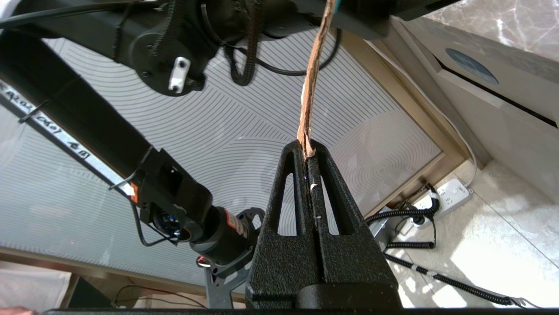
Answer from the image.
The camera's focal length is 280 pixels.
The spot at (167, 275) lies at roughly 1142 mm from the camera.
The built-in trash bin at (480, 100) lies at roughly 577 mm from the camera.
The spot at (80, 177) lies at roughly 786 mm from the camera.
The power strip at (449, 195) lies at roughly 1051 mm from the camera.
